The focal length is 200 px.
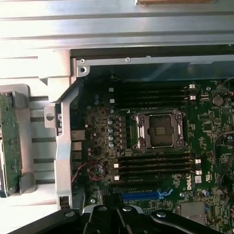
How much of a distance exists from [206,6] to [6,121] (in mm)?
444

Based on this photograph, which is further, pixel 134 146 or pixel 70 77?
pixel 134 146

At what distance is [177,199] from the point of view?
0.371 metres

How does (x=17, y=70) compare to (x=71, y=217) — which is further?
(x=17, y=70)

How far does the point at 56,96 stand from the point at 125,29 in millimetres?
253

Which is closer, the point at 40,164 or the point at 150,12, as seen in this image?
the point at 40,164

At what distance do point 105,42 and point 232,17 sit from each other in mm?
266

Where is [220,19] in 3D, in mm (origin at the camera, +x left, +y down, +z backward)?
(-210, -199, -416)

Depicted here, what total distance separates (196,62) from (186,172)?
202mm

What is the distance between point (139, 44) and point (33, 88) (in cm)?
22.5

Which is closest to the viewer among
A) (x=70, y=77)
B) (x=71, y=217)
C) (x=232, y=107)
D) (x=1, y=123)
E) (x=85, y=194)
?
(x=71, y=217)

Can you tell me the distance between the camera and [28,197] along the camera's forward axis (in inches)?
14.02

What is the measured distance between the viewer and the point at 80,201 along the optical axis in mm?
268

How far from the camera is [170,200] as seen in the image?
370 mm

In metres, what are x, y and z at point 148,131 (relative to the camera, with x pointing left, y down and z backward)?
(-0.057, 0.026, -0.367)

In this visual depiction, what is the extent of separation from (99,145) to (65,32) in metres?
0.232

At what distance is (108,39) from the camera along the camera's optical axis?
1.279ft

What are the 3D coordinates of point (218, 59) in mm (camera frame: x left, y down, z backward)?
(-115, -66, -231)

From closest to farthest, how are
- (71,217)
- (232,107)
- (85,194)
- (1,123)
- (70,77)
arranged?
(71,217) < (70,77) < (1,123) < (85,194) < (232,107)

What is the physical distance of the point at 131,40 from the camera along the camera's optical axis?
0.395 meters

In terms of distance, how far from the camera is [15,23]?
371 mm

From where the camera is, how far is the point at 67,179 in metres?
0.205

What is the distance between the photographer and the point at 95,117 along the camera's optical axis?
0.360 m
